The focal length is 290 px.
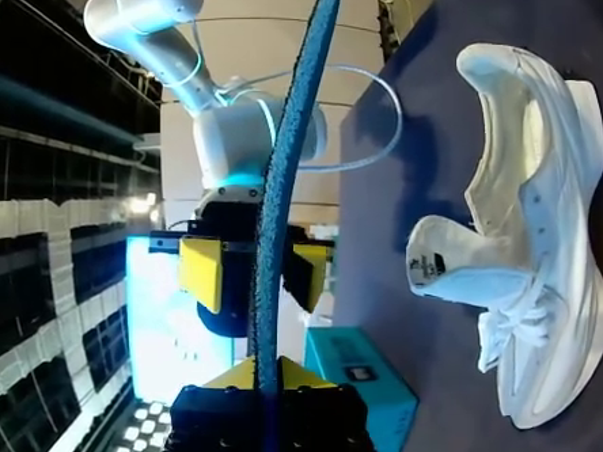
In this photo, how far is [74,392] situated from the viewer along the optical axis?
3196 mm

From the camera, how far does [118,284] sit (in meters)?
5.099

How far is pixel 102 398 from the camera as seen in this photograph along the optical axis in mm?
3957

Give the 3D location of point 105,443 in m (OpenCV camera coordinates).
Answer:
(-3.782, 4.286, 3.432)

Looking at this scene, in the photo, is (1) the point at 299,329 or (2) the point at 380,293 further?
(1) the point at 299,329

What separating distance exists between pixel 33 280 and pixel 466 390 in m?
4.927

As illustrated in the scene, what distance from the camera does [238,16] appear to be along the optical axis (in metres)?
1.927

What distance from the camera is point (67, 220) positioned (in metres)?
3.709

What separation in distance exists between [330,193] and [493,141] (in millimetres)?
2141

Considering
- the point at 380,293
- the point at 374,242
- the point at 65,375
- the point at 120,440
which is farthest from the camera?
the point at 120,440

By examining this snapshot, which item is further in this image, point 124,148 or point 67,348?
point 124,148

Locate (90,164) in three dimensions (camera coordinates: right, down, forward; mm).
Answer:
(-3922, -1255, 4270)

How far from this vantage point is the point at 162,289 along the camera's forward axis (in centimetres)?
144.7

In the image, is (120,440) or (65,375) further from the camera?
(120,440)

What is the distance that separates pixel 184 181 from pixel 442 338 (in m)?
2.149

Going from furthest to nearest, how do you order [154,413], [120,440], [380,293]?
[154,413]
[120,440]
[380,293]

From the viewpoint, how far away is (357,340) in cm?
62.8

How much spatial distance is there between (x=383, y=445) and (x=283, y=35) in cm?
256.8

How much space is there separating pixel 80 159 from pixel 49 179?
34.06 inches

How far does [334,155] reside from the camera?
2233 millimetres

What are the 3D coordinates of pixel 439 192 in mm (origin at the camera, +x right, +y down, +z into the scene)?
(208, -54, 397)

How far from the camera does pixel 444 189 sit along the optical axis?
38.2cm

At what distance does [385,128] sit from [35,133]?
4.935 metres
